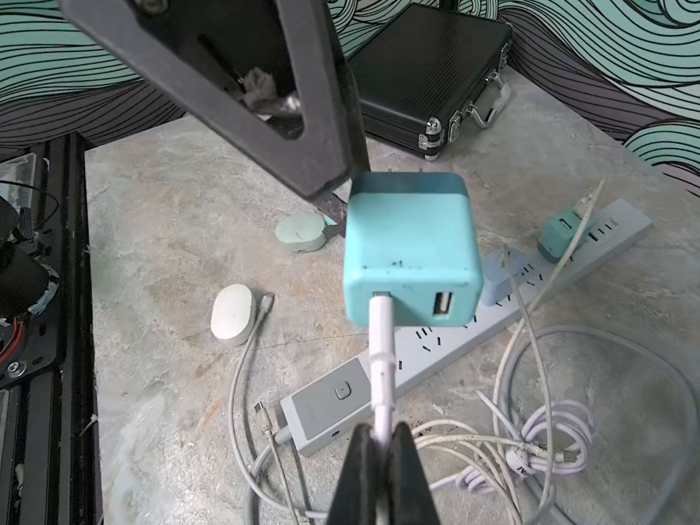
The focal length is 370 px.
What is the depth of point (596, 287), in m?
0.414
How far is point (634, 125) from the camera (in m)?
0.531
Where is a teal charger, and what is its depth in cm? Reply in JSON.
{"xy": [411, 254], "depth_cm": 10.7}
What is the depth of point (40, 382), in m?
0.374
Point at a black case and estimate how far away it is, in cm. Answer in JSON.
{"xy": [426, 65], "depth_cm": 58.6}
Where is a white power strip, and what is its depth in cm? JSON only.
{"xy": [327, 406], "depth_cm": 32.3}
